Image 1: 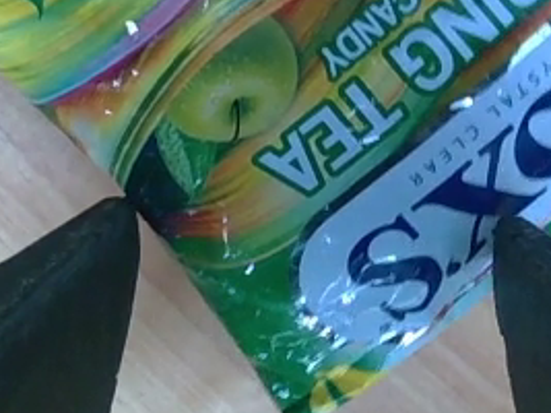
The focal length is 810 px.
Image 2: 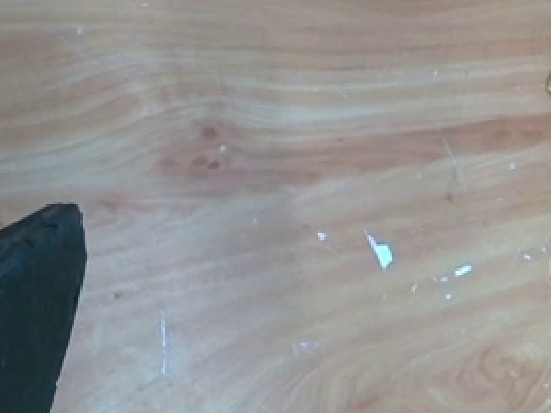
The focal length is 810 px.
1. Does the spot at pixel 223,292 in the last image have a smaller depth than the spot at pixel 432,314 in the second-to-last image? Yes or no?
no
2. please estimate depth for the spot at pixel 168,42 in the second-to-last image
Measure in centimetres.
13.0 centimetres
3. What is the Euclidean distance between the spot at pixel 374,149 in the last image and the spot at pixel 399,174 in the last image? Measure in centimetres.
1.5 centimetres
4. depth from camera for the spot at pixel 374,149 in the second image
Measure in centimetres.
32.0 centimetres
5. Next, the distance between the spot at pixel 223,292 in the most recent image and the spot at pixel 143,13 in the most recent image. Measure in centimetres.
10.0 centimetres
